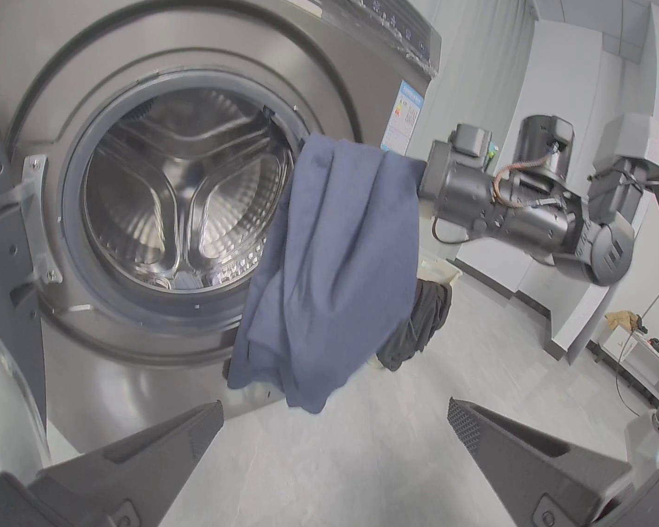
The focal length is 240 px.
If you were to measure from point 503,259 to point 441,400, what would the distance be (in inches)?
76.15

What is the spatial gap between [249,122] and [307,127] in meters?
0.311

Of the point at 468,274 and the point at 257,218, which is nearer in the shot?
the point at 257,218

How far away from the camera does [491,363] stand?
975 millimetres

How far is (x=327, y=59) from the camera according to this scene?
237 millimetres

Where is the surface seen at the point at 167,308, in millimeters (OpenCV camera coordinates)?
(-232, 61, 302)

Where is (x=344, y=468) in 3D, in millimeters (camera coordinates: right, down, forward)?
(35, 461, 433)

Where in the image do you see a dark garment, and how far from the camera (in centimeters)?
[419, 326], 60.7 centimeters

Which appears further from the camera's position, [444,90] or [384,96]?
[444,90]

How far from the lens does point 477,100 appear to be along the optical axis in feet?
4.314

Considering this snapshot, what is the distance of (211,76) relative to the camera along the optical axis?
0.187 metres

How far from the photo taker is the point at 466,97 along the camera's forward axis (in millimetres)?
1236

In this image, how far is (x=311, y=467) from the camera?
41.8 centimetres

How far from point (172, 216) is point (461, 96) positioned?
5.370ft

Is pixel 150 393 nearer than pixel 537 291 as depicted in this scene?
Yes

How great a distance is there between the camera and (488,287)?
2.131m

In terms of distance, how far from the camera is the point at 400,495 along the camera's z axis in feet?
1.274

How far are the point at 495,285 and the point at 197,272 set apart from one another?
252.6 cm
